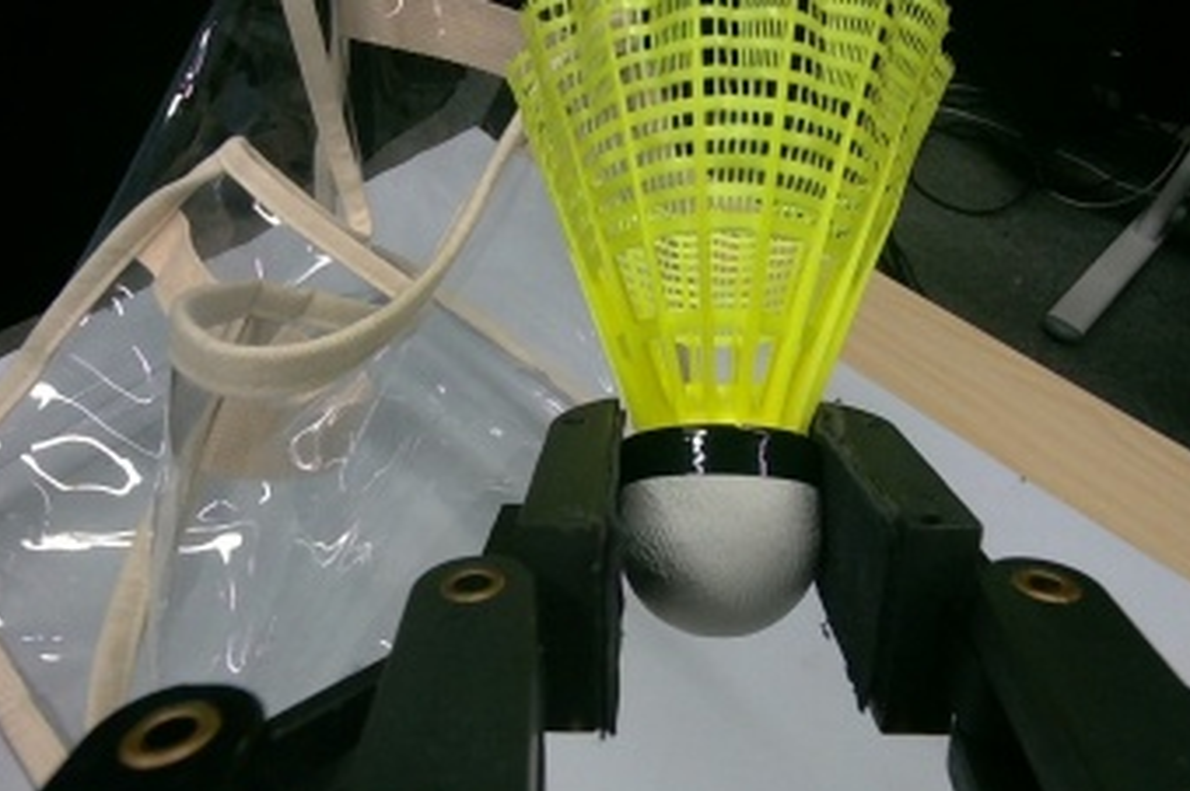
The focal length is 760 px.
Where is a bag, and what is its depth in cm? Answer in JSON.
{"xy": [243, 442], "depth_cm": 21.9}
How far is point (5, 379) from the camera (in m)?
0.289
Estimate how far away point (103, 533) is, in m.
0.316
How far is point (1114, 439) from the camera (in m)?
0.404
